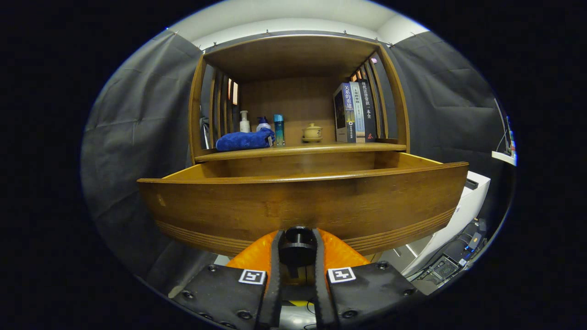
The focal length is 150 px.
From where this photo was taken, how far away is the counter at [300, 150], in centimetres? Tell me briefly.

Around 36.1 cm.

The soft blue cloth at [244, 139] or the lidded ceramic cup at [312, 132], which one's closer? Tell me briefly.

The soft blue cloth, I think.

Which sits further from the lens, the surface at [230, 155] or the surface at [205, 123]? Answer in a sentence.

My answer is the surface at [205, 123].

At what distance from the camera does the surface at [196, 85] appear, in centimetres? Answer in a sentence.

It's 32.0 cm away.

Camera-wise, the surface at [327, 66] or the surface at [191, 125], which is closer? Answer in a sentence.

It's the surface at [191, 125].

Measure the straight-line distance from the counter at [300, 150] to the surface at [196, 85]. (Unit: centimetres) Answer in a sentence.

I'd say 42.0 cm.

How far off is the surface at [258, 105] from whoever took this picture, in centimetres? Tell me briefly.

69.5 cm from the camera.

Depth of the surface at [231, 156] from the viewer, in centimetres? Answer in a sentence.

I'd say 36.3 cm.

